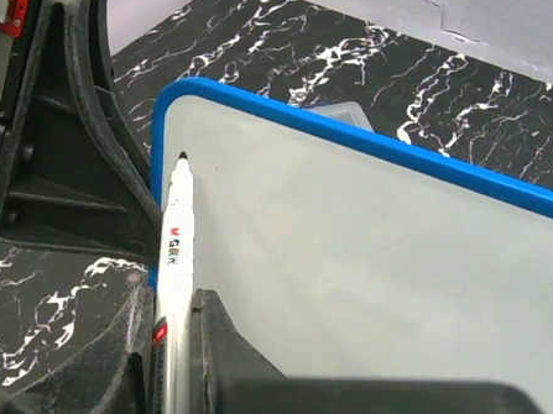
[request] depth of the marker at pixel [176, 271]
Answer in cm. Just the number.
[reply] 15
[request] i need the depth for the spot at [356, 367]
Answer in cm. Just the number.
[reply] 22
[request] The spot at [437, 355] is how far from the camera (cm)? Just the number.
[reply] 20
[request] The spot at [386, 171] closer than the spot at [303, 291]?
[reply] Yes.
[request] What's the camera's distance to the spot at [42, 8] (cm)? Just the number.
[reply] 16
[request] Find the depth of the spot at [532, 362]. Answer in cm. Just the number.
[reply] 18
[request] What's the z-distance of the spot at [407, 221] from the camera (cm)? Just the number.
[reply] 18
[request] Find the real distance, not the image one, between the spot at [356, 367] and the marker at pixel [176, 271]. Answer in cm. Just the number.
[reply] 10
